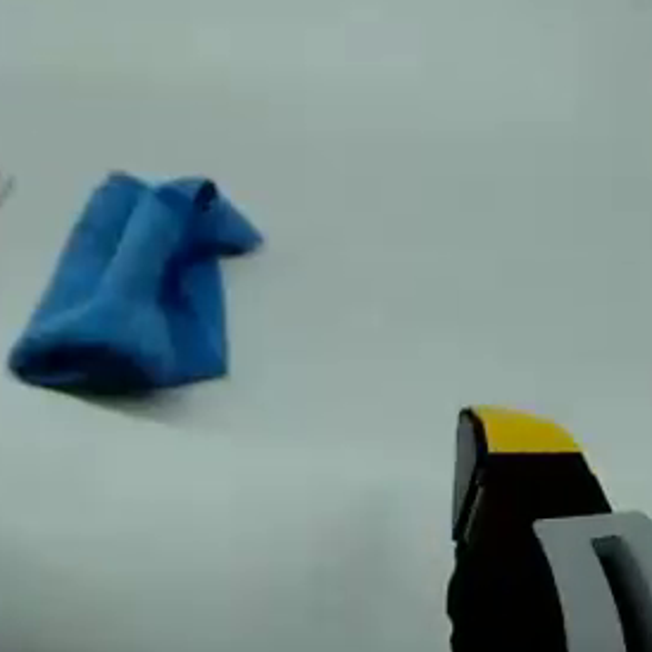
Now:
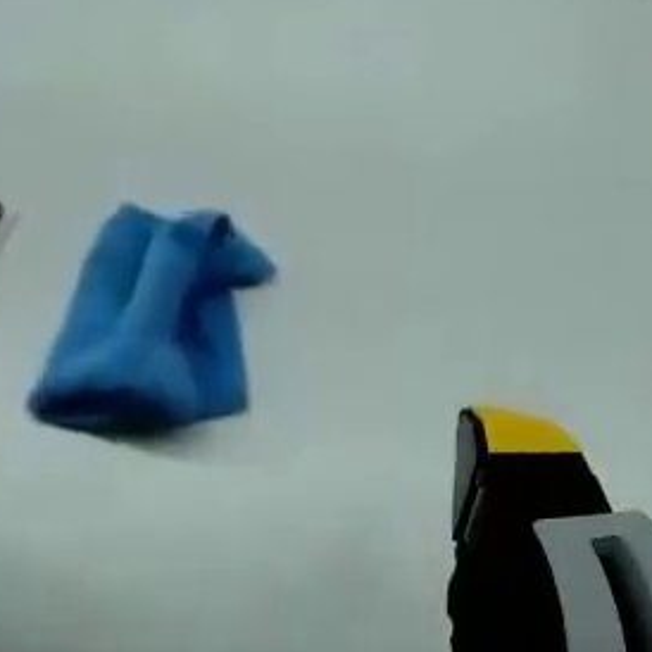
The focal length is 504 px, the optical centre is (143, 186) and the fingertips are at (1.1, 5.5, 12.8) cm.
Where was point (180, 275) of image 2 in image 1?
[164, 239]
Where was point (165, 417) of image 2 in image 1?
[142, 376]
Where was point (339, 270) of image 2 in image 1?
[325, 243]
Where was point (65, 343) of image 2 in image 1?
[49, 303]
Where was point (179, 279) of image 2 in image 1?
[163, 244]
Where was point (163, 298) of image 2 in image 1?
[146, 261]
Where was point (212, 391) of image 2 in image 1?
[191, 352]
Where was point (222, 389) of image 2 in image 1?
[201, 350]
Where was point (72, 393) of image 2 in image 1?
[51, 349]
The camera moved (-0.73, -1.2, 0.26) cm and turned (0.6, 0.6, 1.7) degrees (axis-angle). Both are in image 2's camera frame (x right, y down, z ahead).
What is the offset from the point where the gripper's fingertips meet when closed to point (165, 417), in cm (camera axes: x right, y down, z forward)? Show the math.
In image 1: (142, 376)
Lens distortion: too large to triangulate
Depth ≈ 15.9 cm
Right of the camera ≈ 0.7 cm
Down from the camera ≈ 7.9 cm
From the fingertips = (right, down, depth) - fingertips = (0.7, 7.9, 15.9) - (1.1, 5.5, 12.8) = (-0.4, 2.4, 3.1) cm
Would closing now pinch that exact spot? no
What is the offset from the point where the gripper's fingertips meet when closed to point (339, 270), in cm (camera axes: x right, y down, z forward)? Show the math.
In image 1: (325, 243)
Lens distortion: too large to triangulate
Depth ≈ 21.0 cm
Right of the camera ≈ 8.7 cm
Down from the camera ≈ 3.7 cm
From the fingertips = (right, down, depth) - fingertips = (8.7, 3.7, 21.0) - (1.1, 5.5, 12.8) = (7.6, -1.8, 8.2) cm
Would closing now pinch that exact spot? no
